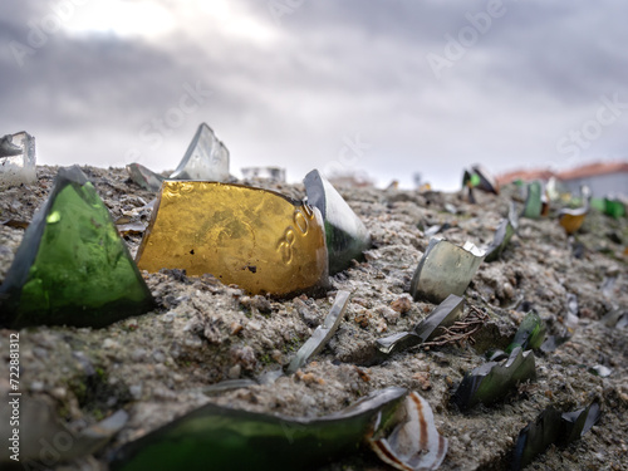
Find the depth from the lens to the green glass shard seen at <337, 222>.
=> 28.7cm
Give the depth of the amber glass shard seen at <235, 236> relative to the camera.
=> 24.4cm
